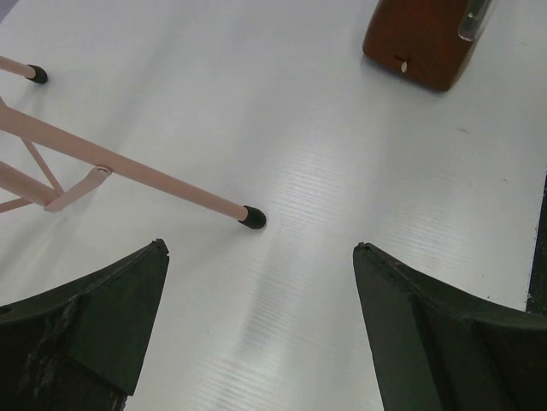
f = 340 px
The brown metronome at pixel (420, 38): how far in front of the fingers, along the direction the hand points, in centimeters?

26.4 centimeters

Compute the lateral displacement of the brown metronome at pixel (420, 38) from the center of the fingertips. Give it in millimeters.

right 153 millimeters

